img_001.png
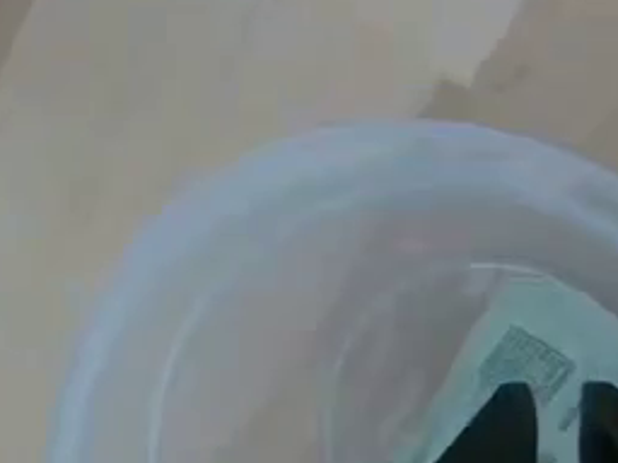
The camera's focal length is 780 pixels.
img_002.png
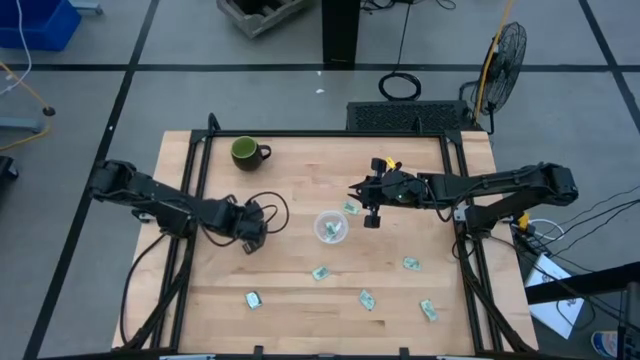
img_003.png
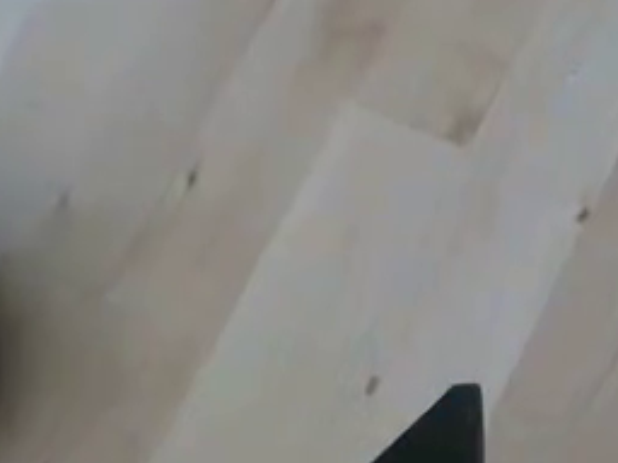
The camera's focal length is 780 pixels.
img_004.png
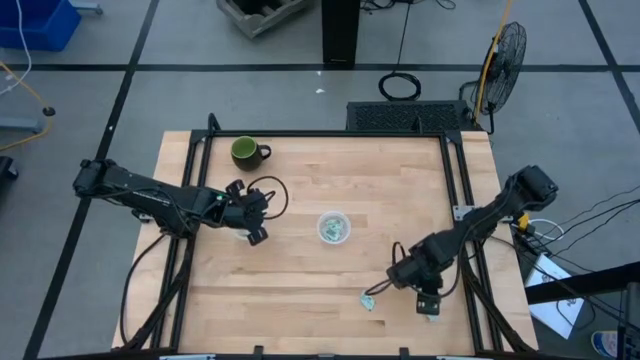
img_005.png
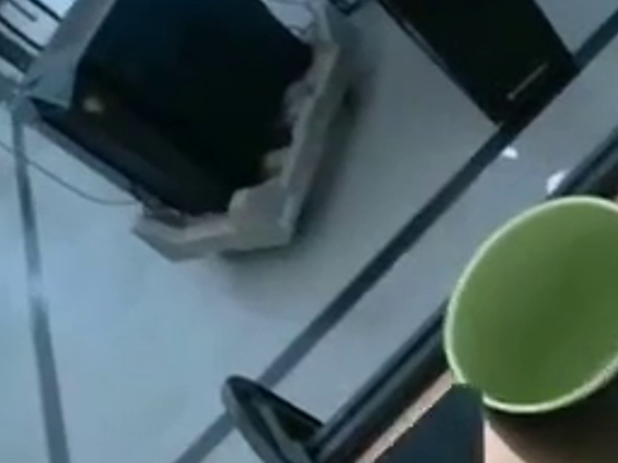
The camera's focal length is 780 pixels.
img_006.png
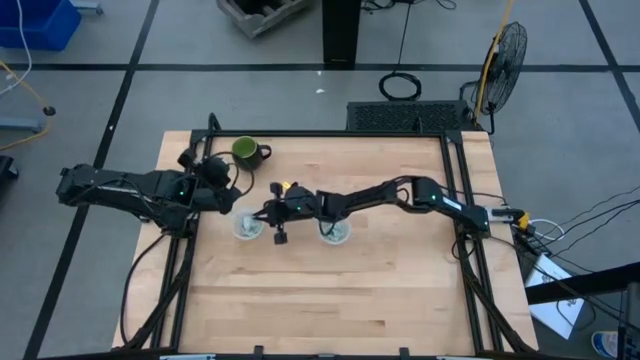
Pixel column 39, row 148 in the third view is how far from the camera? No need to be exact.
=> 0.32 m
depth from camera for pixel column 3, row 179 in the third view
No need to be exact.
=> 0.32 m
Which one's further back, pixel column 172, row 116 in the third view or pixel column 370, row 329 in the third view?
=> pixel column 172, row 116 in the third view
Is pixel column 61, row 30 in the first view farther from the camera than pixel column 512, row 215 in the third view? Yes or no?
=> no
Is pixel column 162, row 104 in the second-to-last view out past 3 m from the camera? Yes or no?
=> no
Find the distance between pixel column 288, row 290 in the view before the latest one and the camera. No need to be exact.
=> 2.04 m
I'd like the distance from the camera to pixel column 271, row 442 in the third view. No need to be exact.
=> 0.25 m
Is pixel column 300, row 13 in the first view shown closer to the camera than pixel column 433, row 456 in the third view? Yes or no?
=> no
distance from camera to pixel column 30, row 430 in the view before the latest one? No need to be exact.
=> 2.52 m
